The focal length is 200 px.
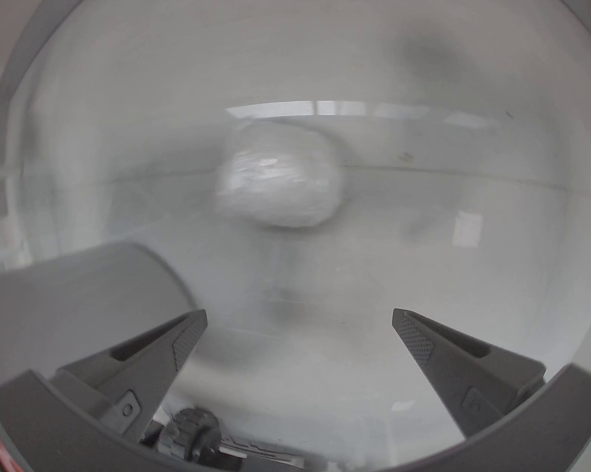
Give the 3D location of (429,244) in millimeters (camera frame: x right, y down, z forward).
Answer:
(117, 9, 153)

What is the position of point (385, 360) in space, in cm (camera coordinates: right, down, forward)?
(10.2, 14.4, 19.5)

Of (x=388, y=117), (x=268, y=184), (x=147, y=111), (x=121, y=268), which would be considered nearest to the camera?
(x=268, y=184)

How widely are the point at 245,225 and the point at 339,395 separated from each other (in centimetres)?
25.1

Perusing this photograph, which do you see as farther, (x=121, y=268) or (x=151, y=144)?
(x=121, y=268)

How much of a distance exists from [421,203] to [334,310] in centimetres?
12.4

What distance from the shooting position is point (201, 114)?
14.7cm

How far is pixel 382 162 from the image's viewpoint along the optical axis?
14.0 cm

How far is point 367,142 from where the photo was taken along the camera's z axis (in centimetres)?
13.7

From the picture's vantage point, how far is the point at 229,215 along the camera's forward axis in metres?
0.170

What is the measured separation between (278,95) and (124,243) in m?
0.249

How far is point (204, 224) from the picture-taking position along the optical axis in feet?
0.579

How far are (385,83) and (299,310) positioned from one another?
0.215 m

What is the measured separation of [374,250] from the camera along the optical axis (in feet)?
0.528

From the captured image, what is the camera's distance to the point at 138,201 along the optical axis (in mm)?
182

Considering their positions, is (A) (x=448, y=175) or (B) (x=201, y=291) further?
(B) (x=201, y=291)

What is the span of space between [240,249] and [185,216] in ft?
0.215

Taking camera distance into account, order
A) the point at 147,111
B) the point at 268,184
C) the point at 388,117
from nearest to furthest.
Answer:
the point at 268,184 → the point at 388,117 → the point at 147,111

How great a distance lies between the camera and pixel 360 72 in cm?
12.1

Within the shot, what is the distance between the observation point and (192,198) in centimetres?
17.1

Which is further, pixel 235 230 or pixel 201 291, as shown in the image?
pixel 201 291

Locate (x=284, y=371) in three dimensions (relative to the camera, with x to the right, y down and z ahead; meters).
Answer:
(-0.013, 0.166, 0.217)

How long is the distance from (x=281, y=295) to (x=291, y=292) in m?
0.011
